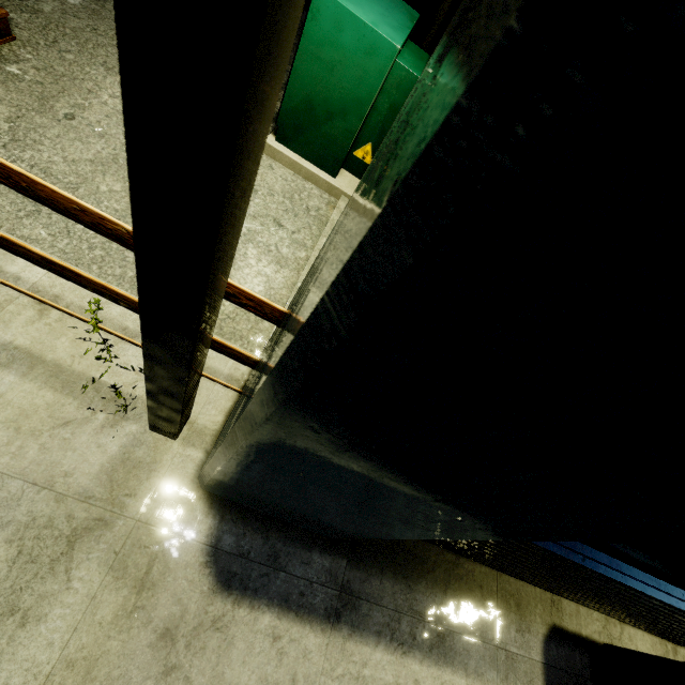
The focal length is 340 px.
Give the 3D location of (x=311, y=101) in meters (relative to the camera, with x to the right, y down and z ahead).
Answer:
(-0.31, -2.49, 3.53)

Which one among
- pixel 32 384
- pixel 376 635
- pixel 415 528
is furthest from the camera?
pixel 376 635

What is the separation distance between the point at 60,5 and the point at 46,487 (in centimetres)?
495

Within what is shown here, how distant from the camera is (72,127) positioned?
3.04 m

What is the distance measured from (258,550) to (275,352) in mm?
1738

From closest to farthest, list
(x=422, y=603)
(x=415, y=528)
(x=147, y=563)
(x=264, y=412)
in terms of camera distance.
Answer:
(x=264, y=412)
(x=415, y=528)
(x=147, y=563)
(x=422, y=603)

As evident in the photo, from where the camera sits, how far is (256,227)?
3443 millimetres

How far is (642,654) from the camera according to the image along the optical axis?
2549mm

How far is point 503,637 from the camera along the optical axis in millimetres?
2502

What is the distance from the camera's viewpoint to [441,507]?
1.03m

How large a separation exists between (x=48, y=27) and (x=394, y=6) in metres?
3.49

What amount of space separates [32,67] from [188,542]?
4.32m

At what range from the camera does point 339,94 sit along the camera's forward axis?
342 centimetres

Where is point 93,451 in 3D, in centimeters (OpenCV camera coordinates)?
(-142, 62, 196)

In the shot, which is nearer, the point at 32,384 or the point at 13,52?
the point at 32,384

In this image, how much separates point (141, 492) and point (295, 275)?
2192 millimetres

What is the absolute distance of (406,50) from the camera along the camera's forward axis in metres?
3.52

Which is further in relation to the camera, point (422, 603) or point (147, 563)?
point (422, 603)

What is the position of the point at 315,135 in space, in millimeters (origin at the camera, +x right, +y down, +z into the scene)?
(-302, -2289, 3785)

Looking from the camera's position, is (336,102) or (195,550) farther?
(336,102)

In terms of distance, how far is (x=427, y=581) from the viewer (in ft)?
8.02

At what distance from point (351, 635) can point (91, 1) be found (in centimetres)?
663

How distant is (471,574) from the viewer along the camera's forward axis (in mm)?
2613
